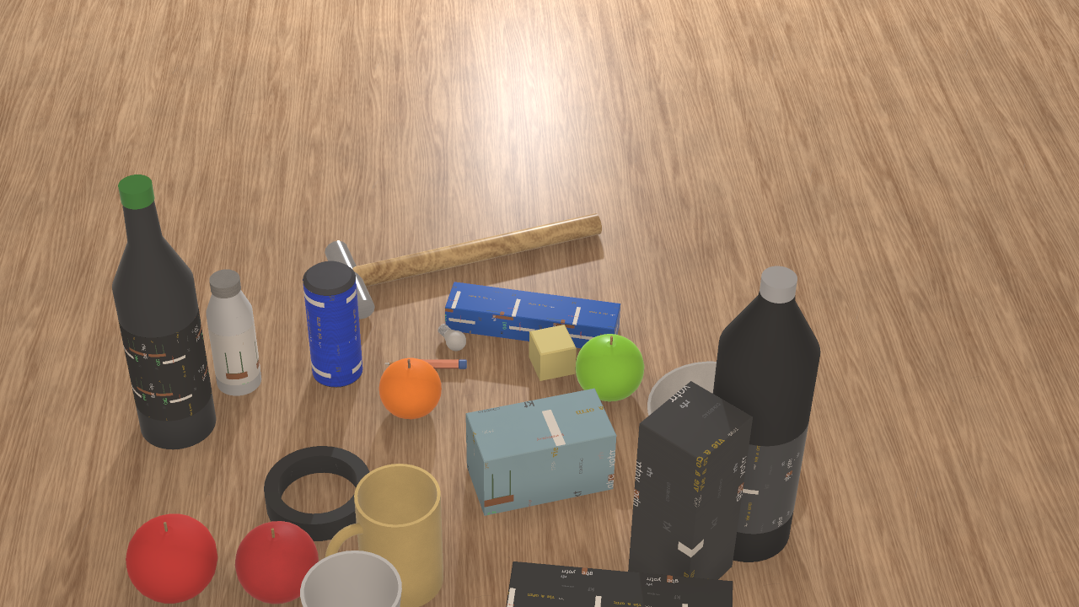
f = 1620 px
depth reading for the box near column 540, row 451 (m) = 1.5
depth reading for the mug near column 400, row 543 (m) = 1.4
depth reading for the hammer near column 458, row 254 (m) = 1.8
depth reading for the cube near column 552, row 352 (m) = 1.7
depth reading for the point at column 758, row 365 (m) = 1.4
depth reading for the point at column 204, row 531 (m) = 1.5
